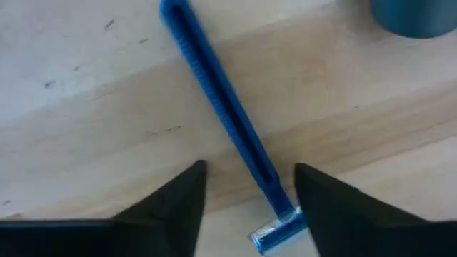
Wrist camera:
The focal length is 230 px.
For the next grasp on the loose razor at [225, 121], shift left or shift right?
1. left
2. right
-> 1
